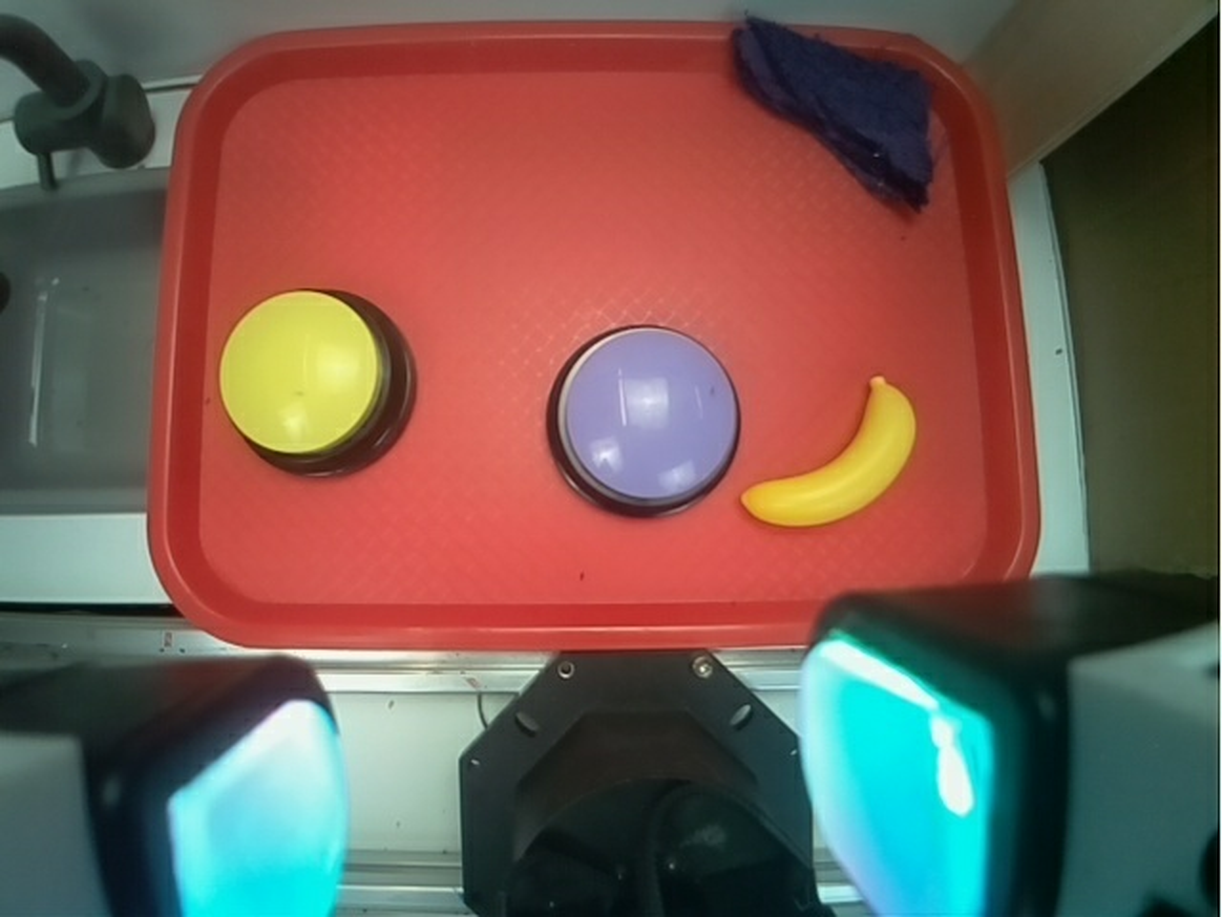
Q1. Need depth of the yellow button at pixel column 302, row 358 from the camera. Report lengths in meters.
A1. 0.261 meters

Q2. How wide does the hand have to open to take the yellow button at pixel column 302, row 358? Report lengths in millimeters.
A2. 71 millimeters

